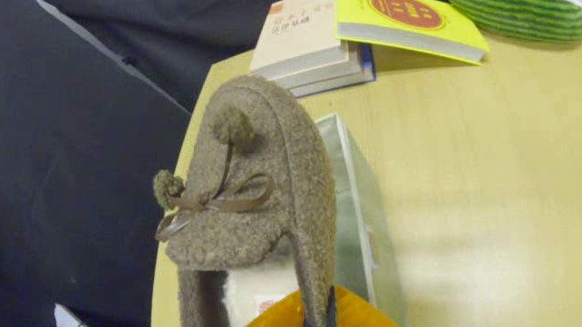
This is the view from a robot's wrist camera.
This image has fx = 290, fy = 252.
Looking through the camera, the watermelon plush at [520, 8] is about thirty centimetres away.
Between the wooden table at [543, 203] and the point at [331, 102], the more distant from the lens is the point at [331, 102].
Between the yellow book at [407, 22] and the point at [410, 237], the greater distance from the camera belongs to the yellow book at [407, 22].
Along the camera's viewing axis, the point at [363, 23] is thirty-eight centimetres out.
